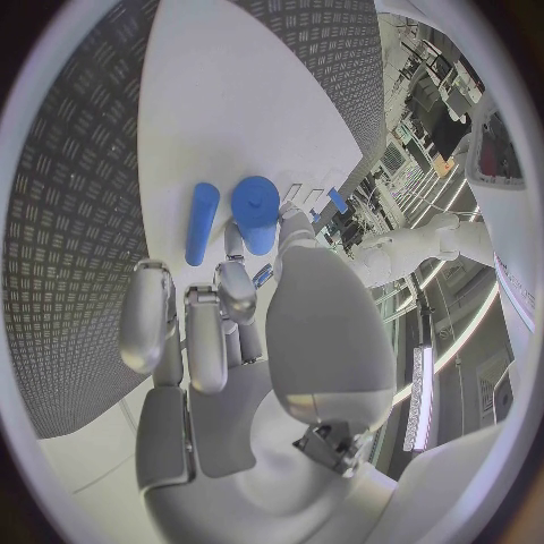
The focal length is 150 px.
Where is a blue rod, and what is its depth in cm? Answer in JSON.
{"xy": [202, 222], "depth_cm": 8.5}
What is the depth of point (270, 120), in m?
0.075
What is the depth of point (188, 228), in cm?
9.1
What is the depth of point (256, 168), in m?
0.100
